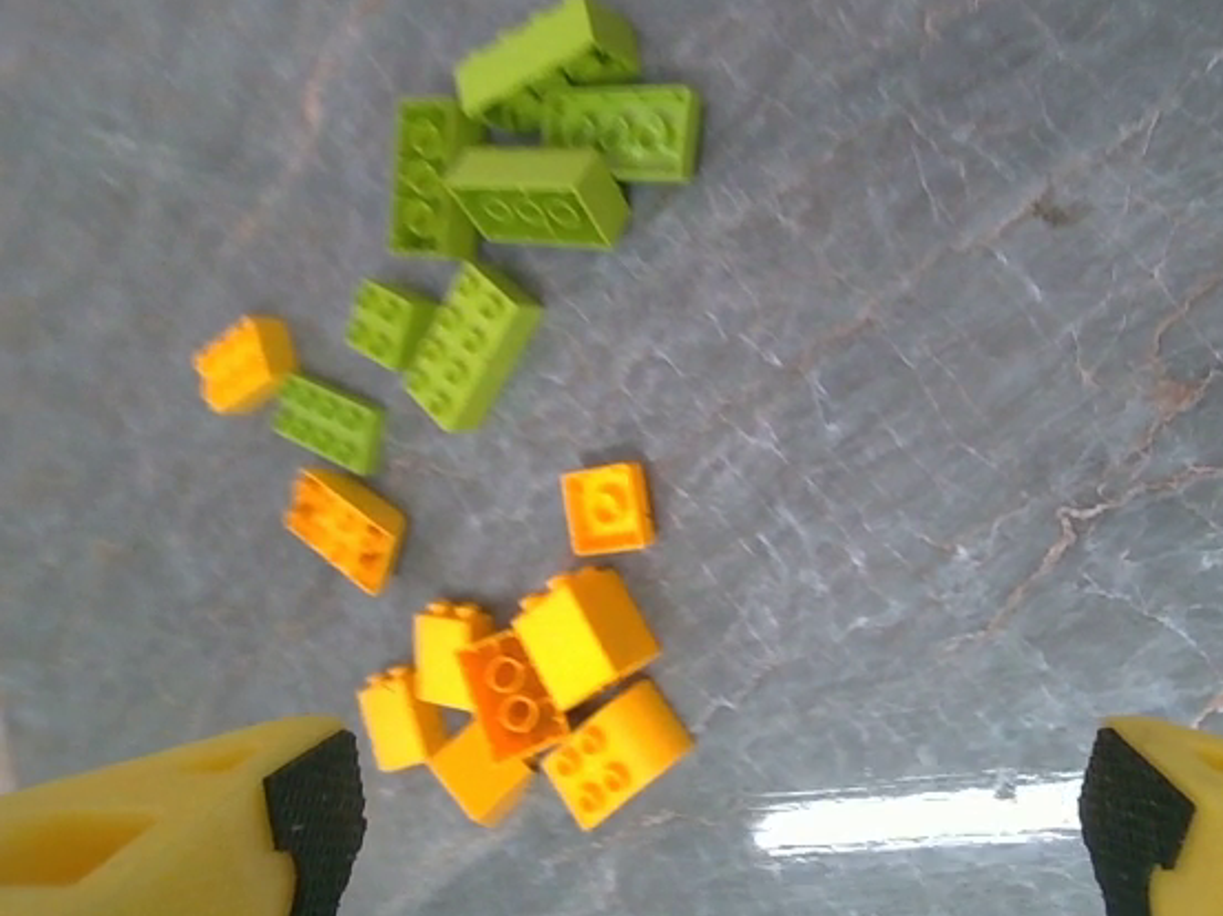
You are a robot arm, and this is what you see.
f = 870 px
If this photo were rotated 180 degrees, would the green brick near (538, 195) end up to the right or left of the small green lego near (337, 425)?
Answer:
left
If this shot were printed on clear film and looked at from the back, would the small green lego near (337, 425) appear on the right or left of the lime green lego near (646, 127)?
Answer:
right
